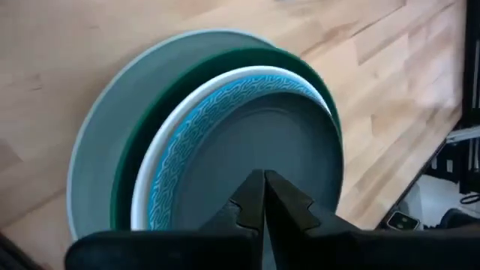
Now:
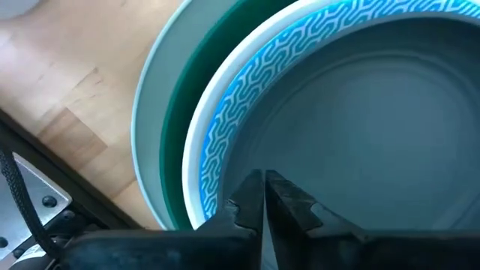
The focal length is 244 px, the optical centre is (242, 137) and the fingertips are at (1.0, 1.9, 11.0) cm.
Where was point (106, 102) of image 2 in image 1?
[39, 110]
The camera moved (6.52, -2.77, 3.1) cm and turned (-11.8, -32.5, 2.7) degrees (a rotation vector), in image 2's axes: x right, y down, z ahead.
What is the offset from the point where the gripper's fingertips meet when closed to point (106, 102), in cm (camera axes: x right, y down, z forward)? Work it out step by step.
Same point in image 1: (39, 110)
Lens distortion: small
With the camera's turn undone = (39, 110) rotated by (11.8, 32.5, -2.7) degrees = (206, 74)
Disparity in x = 206 − 106 = 100 px
Pixels from centre = 206 − 242 = -36 px
Depth = (focal length × move right − pixels from centre × move ahead) / disparity = (244 × 6.52 − (-36) × 3.1) / 100 = (1590.88 − (-111.6)) / 100 = 1702.48 / 100 = 17.0 cm
Right of the camera = (x − centre x) × depth / focal length = (106 − 242) × 17.0 / 244 = -9.5 cm
Down from the camera = (y − centre y) × depth / focal length = (102 − 137) × 17.0 / 244 = -2.4 cm
From the fingertips = (right, down, depth) − fingertips = (-9.5, -2.4, 17.0) − (1.0, 1.9, 11.0) = (-10.5, -4.3, 6.0) cm
Would the fingertips close on that exact spot? no
